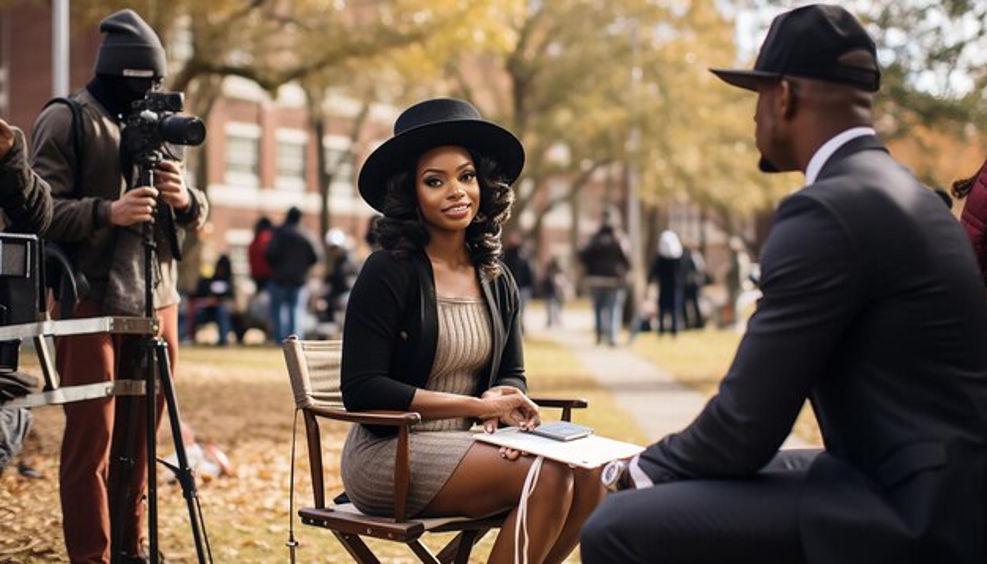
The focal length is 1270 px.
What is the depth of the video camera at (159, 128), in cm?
457.0
